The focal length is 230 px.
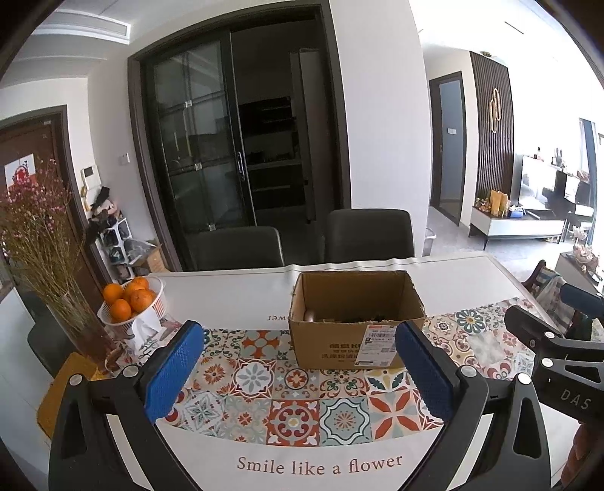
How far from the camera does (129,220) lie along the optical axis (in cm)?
162.4

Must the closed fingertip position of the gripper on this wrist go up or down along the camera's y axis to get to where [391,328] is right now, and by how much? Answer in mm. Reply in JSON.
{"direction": "down", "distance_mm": 82}

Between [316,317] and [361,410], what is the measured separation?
0.842 feet

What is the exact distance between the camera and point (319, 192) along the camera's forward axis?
1724 mm

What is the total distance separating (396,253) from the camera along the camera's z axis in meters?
0.910

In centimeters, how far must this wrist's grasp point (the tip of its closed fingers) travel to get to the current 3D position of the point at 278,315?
49.0

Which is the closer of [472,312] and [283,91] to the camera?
[472,312]

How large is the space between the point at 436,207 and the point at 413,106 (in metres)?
2.637

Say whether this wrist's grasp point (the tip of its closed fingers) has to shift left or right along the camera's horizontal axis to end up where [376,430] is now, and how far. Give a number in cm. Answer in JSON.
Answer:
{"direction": "right", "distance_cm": 13.4}

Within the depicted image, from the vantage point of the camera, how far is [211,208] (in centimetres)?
171.7

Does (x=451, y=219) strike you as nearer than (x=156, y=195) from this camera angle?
No

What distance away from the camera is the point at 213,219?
5.795 ft

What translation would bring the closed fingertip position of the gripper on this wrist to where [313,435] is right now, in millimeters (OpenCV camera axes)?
(25, 275, 186)

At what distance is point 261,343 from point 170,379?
47.6 centimetres

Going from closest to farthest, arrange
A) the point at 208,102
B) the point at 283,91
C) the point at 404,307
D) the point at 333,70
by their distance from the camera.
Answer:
the point at 404,307
the point at 333,70
the point at 208,102
the point at 283,91

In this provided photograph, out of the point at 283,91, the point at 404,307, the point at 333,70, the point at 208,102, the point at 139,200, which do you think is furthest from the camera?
the point at 283,91

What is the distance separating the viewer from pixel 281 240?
8.704 feet

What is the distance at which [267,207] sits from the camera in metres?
3.542

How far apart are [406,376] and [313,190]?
60.38 inches

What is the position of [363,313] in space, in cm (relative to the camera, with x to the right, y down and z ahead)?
(15.2, 13.4, 52.5)

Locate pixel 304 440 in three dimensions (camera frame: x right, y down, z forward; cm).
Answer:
(0.9, 31.7, 30.8)

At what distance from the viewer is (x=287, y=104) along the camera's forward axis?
2.820 meters

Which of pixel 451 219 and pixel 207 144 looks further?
pixel 451 219

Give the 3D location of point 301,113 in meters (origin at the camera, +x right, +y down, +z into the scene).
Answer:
(0.012, -1.050, 1.477)

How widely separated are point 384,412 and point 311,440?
0.459ft

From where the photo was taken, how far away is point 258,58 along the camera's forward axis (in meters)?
2.396

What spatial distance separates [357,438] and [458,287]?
21.24 inches
